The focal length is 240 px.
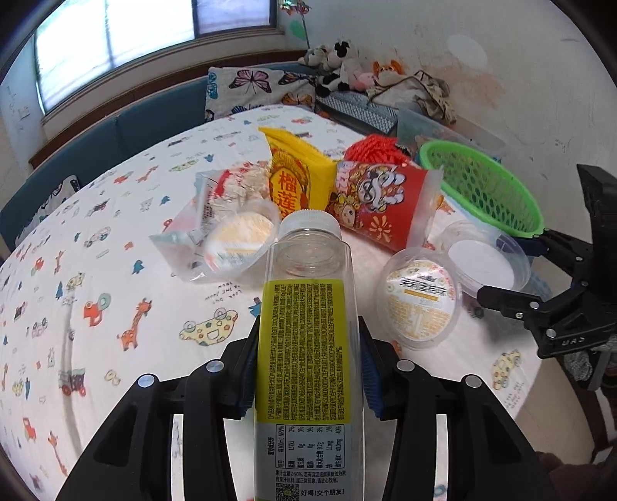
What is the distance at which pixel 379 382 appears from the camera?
72 millimetres

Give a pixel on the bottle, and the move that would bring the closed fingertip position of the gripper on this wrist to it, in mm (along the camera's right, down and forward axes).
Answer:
[309, 347], offset (1, -2, -44)

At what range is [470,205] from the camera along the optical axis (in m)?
0.255

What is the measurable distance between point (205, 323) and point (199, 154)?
0.307 m

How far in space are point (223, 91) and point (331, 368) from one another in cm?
122.0

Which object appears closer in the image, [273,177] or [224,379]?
[224,379]

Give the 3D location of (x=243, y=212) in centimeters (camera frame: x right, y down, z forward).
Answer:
(-5.2, -4.1, 18.5)

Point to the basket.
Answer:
(486,189)

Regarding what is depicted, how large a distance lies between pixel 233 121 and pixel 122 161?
0.877m

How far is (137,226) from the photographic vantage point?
0.241 metres

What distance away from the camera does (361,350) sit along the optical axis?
0.300 feet

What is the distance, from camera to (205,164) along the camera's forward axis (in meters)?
0.319

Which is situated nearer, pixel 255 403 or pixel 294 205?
pixel 255 403

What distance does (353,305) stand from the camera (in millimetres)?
100

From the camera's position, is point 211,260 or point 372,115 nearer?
point 211,260

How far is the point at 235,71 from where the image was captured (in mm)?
835

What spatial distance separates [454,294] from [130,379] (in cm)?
26.2

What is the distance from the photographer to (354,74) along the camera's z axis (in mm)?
960

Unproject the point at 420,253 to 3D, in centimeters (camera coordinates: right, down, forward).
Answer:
(8.1, -0.7, 15.6)
